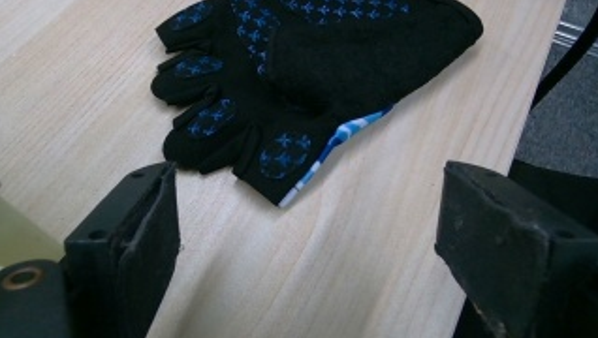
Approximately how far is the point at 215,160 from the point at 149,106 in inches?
1.46

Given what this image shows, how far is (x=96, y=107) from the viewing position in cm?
14.9

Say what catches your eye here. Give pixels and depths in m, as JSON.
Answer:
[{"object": "black dotted glove", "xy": [320, 53], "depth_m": 0.148}]

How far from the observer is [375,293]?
0.409 ft

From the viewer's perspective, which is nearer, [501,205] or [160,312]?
[501,205]

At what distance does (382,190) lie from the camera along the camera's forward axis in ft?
0.462

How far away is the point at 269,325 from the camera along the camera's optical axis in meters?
0.119

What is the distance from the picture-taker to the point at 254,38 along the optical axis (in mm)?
158

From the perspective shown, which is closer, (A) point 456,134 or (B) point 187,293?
(B) point 187,293

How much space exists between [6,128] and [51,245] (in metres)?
0.087

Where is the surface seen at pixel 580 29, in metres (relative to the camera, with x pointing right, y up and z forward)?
(0.788, 0.395, 1.172)

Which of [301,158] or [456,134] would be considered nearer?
[301,158]

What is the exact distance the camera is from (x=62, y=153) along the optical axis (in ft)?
0.459

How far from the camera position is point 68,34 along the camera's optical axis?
0.165 meters

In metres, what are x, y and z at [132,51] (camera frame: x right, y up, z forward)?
(-0.069, 0.048, 0.163)

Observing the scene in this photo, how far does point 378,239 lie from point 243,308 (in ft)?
0.155

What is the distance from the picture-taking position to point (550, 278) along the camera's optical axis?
66mm
